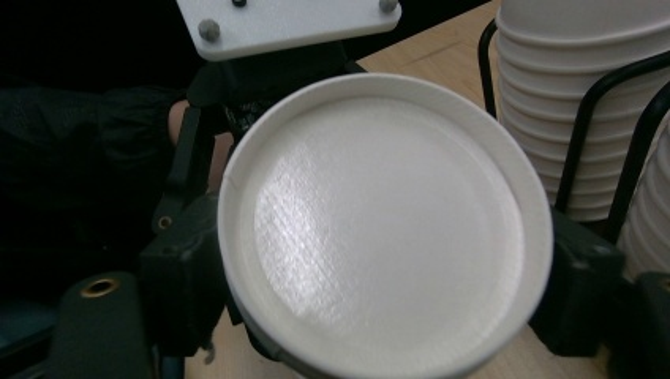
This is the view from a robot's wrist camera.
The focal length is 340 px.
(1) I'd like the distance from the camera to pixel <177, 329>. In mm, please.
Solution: About 67 mm.
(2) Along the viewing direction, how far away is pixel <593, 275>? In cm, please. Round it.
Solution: About 7 cm.
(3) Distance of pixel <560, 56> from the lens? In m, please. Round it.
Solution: About 0.16 m.
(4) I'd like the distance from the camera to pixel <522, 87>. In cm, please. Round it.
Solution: About 18 cm.
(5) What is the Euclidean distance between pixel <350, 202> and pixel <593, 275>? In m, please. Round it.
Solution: About 0.05 m.
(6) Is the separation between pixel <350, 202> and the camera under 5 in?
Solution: Yes.
